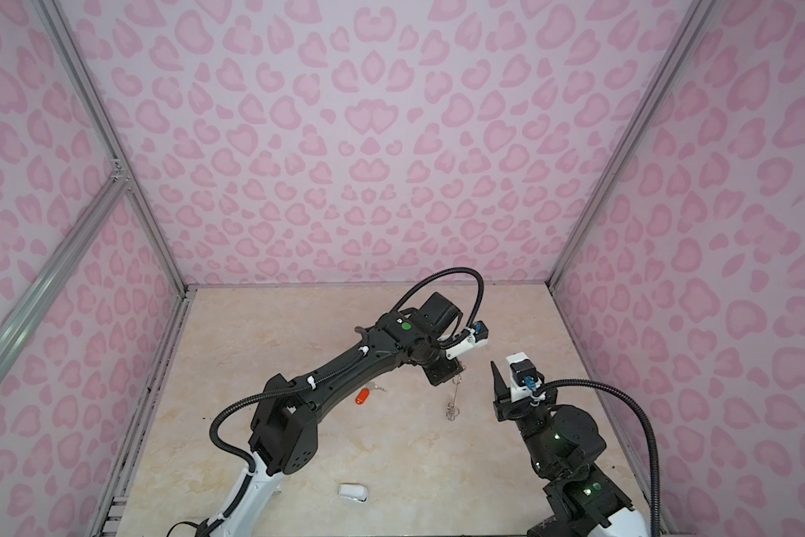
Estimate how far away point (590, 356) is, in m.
1.102
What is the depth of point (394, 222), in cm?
108.7
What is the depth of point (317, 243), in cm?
114.3
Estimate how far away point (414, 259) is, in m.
1.191
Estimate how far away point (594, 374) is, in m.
1.073
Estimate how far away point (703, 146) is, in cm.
74.5
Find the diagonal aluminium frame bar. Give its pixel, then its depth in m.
(104, 201), 0.855 m
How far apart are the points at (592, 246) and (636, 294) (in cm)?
21.0
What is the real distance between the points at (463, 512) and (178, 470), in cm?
62.5
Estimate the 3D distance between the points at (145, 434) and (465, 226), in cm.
99.9
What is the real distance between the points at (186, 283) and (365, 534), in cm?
91.1
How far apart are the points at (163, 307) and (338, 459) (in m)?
0.708
